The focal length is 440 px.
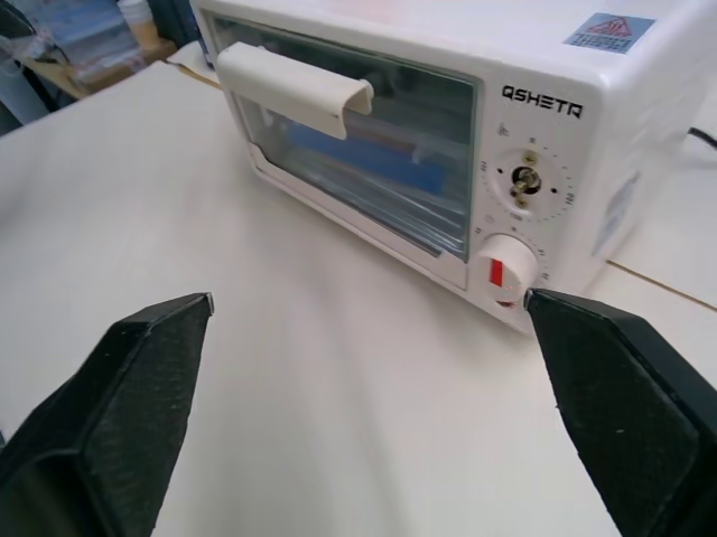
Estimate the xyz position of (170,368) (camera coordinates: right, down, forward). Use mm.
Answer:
(-33, 18, 80)

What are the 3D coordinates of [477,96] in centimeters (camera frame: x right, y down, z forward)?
(5.9, -7.9, 20.5)

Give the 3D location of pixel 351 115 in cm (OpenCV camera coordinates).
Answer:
(0.0, -10.4, 30.4)

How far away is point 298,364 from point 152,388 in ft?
0.855

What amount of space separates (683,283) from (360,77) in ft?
0.873

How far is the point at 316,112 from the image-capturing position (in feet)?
0.827

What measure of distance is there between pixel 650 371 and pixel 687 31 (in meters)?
0.190

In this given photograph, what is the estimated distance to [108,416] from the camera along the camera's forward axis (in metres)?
0.060

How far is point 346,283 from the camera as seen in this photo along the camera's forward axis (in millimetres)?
372

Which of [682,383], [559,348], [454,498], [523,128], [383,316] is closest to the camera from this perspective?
[682,383]

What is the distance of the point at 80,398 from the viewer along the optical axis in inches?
2.42

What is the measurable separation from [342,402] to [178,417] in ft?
0.757

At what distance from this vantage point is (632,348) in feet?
0.225

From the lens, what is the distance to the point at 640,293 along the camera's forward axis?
312 millimetres

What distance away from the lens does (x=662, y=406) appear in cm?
6.1

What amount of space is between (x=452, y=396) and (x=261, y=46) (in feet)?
0.910

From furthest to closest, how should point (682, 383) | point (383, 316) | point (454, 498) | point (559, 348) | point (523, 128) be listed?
point (383, 316)
point (454, 498)
point (523, 128)
point (559, 348)
point (682, 383)

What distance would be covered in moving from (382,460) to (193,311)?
216 mm

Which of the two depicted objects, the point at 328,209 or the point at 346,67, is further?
the point at 328,209

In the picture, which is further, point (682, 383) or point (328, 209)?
point (328, 209)

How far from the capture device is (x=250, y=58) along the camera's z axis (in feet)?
0.965

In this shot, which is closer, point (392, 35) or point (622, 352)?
point (622, 352)

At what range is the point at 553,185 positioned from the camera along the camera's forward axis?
0.202m
